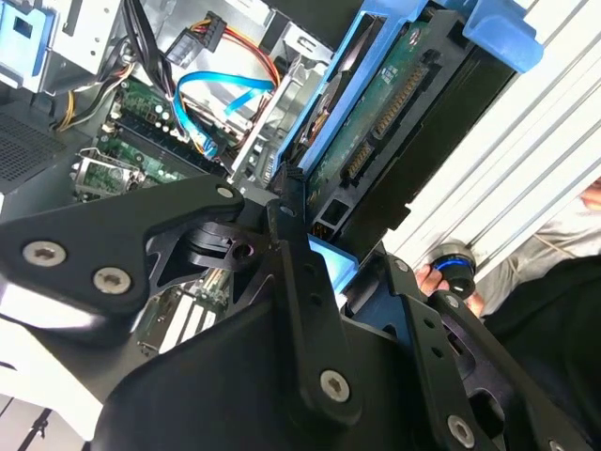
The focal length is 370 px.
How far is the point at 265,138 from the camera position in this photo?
438 millimetres

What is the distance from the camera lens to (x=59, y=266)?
63 millimetres

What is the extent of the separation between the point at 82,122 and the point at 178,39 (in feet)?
0.853

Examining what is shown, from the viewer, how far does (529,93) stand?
40.6cm

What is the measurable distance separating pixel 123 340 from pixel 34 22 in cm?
26.6

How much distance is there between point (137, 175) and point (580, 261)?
2.639 ft

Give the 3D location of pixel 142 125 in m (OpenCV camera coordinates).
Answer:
(-0.175, -0.110, 0.415)

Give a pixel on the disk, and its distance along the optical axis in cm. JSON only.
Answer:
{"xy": [376, 132], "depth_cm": 11.5}

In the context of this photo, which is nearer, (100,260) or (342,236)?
(100,260)

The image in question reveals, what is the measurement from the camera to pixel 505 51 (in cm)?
9.3

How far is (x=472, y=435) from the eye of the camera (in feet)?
0.222

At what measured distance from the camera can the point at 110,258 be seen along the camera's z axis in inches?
2.76

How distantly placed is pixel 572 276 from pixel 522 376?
0.785 m

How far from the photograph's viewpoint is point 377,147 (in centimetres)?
11.5

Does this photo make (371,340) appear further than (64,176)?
No

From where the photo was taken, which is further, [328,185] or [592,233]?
[592,233]

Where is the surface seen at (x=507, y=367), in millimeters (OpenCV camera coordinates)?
(55, 38, 97)

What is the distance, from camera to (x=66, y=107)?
1.388ft
